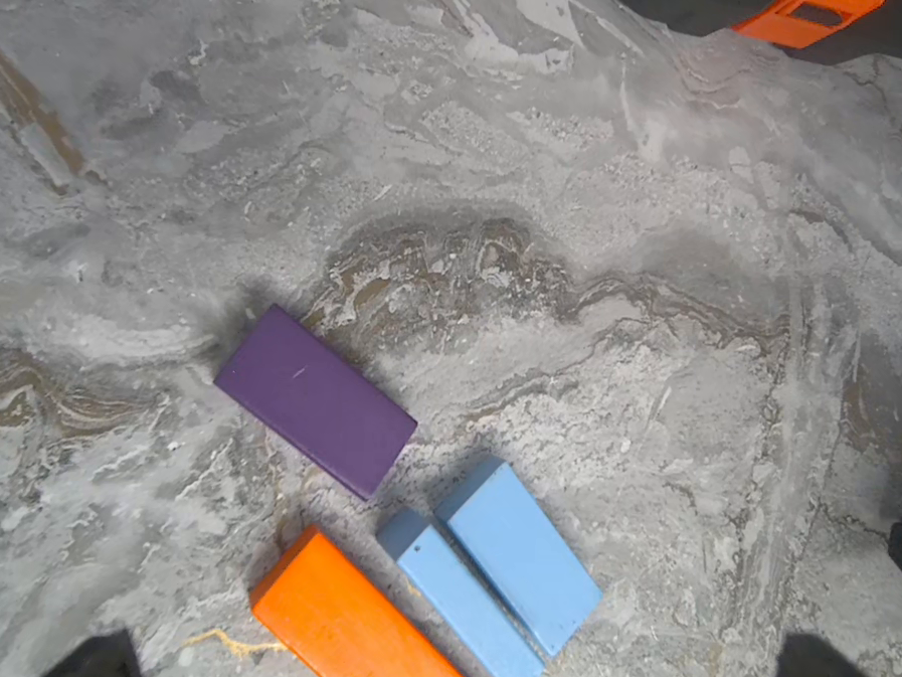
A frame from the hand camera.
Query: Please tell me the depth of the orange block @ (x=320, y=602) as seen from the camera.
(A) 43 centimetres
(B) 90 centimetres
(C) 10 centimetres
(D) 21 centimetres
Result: D
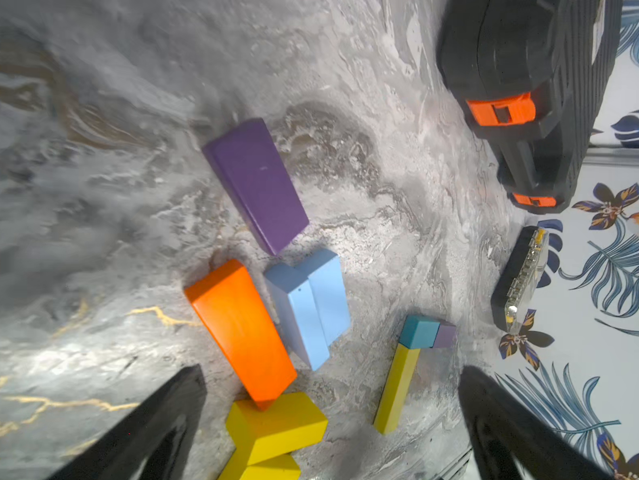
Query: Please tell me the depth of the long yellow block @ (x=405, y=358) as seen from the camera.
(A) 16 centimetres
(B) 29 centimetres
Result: B
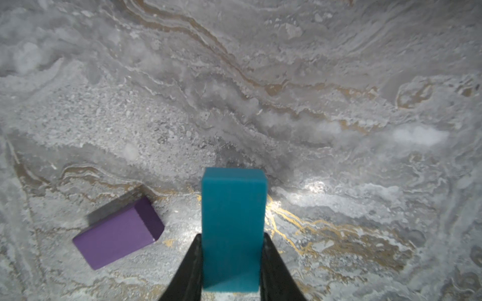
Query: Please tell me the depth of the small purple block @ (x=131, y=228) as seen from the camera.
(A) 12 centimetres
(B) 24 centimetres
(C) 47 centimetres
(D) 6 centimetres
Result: A
